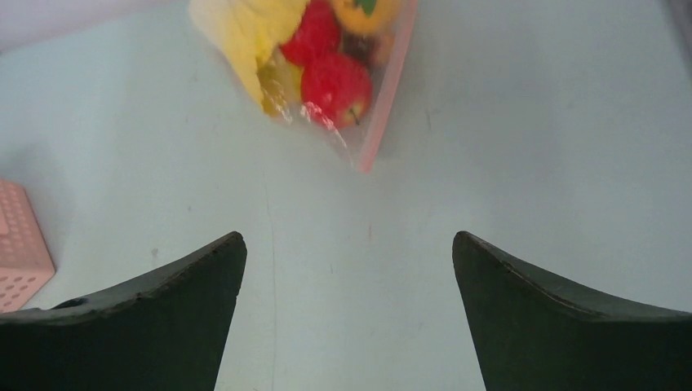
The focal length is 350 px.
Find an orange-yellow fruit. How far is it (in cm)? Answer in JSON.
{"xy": [366, 16], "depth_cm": 35.8}
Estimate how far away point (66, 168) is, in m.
0.539
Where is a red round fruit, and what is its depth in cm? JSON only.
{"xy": [316, 40], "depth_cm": 36.5}
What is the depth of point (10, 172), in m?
0.574
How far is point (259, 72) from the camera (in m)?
0.373
